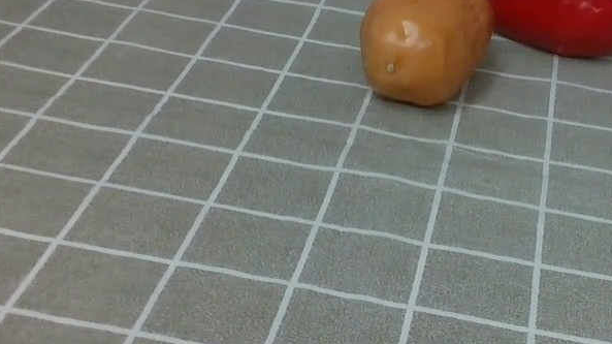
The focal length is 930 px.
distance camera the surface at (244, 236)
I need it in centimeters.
35.3

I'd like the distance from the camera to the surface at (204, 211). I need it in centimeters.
36.4

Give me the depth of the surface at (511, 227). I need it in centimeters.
36.4

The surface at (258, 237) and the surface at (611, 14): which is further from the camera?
surface at (611, 14)

